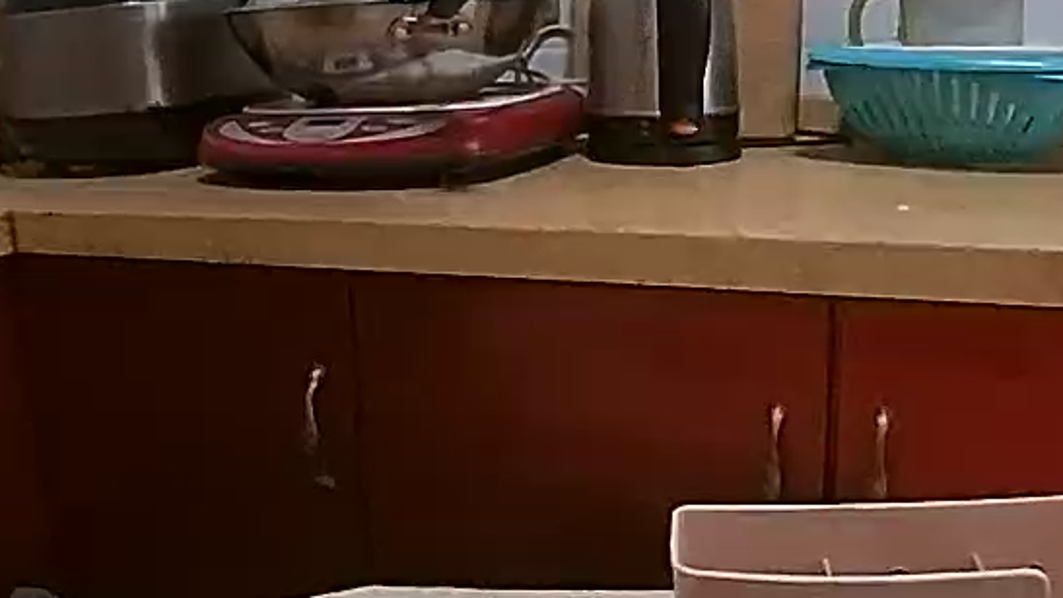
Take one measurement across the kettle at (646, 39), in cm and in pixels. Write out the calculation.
Actual size: about 13.8 cm
Edge pixels: (587, 39), (735, 39)
Size in the image = 735 - 587 = 148 px
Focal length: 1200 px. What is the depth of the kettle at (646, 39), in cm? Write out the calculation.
Distance from the camera = focal length * actual size / size in the image = 1200 * 13.8 / 148 = 111.9 cm
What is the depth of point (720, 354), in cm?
82.1
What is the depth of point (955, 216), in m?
0.842
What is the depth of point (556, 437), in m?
0.872
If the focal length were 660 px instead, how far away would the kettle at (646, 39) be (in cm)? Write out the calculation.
Distance from the camera = focal length * actual size / size in the image = 660 * 13.8 / 148 = 61.5 cm
